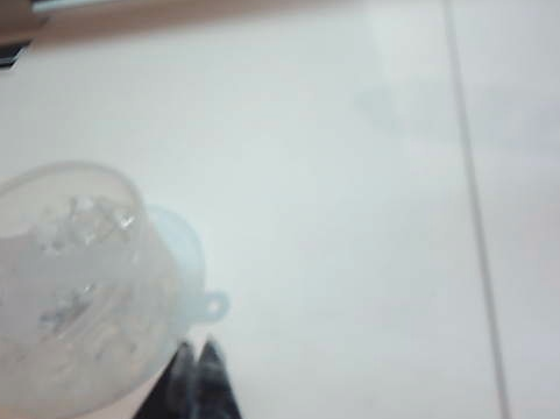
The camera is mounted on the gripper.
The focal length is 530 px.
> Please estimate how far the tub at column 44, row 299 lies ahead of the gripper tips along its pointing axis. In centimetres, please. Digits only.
16.0
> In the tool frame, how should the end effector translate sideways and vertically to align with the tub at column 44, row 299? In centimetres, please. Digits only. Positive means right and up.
[-11.7, -16.5]
